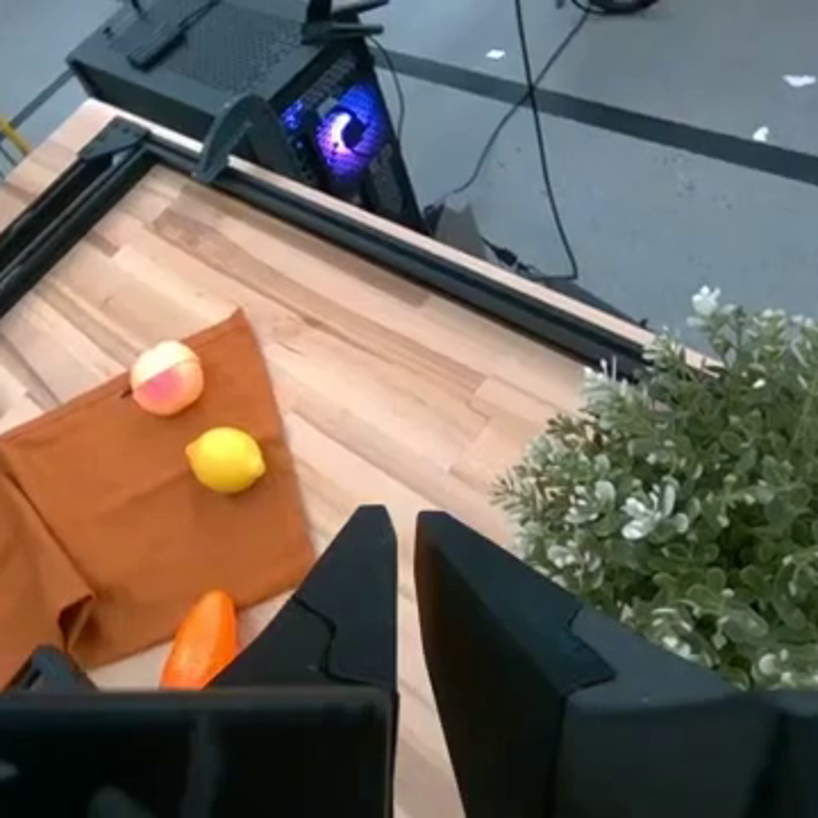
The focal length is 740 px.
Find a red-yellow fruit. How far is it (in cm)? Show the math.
Pixel: (167, 378)
Endpoints: (130, 378), (203, 378)
Size in pixels = 203 − 130 = 73 px
Real size ≈ 5.2 cm
Depth = focal length × real size / size in pixels = 740 × 5.2 / 73 = 52.7 cm
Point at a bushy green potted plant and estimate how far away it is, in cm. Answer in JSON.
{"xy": [800, 501], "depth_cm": 20.5}
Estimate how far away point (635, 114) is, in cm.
166.0
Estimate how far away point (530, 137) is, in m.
1.733
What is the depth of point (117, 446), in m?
0.563
